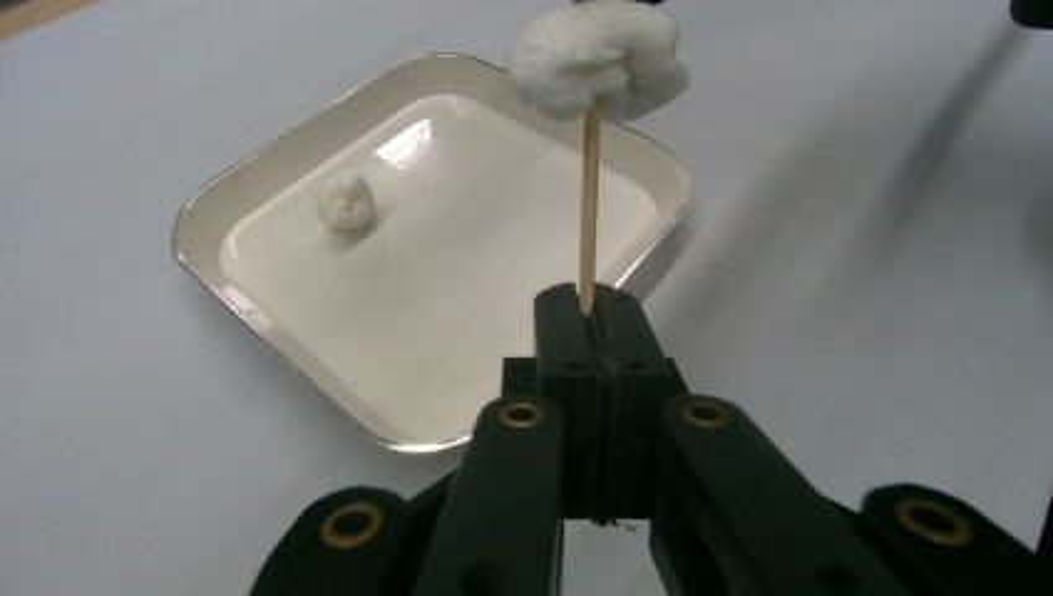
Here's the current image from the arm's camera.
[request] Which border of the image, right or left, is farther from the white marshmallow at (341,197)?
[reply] Right
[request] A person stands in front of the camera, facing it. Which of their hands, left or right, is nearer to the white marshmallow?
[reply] Right
